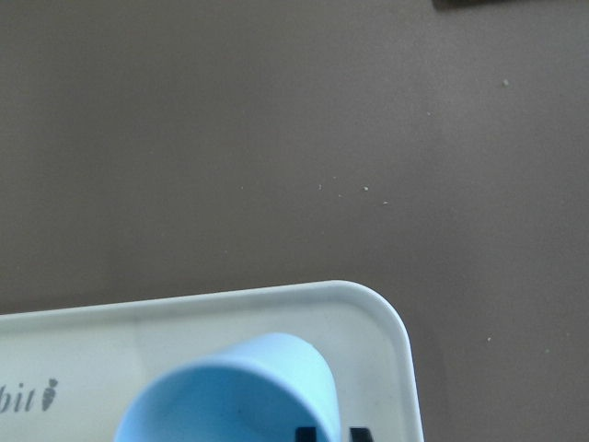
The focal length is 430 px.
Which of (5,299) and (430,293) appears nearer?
(430,293)

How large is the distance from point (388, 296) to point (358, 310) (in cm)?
1.8

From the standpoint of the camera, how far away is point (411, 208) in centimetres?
22.8

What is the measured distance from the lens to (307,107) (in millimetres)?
245

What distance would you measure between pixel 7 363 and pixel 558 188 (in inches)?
12.43

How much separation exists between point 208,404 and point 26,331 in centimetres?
11.9

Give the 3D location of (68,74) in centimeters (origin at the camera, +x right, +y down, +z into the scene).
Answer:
(-14.4, -9.2, 27.0)

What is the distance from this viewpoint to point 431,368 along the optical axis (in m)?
0.213

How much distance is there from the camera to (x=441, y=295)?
21.9cm

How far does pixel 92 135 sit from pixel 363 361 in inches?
8.11

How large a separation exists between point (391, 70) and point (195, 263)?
0.512ft

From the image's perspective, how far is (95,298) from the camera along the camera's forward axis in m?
0.242

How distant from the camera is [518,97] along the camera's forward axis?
23.1 cm

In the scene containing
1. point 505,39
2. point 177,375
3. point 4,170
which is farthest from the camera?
point 4,170

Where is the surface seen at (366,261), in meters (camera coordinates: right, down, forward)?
(0.038, 0.022, 0.226)

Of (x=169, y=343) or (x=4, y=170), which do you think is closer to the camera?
(x=169, y=343)

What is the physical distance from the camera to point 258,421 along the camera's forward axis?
21.4 centimetres

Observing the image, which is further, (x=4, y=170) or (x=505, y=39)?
(x=4, y=170)

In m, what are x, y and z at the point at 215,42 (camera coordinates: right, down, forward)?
(-0.049, -0.108, 0.260)

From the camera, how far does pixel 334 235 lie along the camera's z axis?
0.757ft

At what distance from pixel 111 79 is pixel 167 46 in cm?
4.1

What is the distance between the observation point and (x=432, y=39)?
0.796ft

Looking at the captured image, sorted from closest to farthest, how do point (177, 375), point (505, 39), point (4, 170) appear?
point (177, 375)
point (505, 39)
point (4, 170)
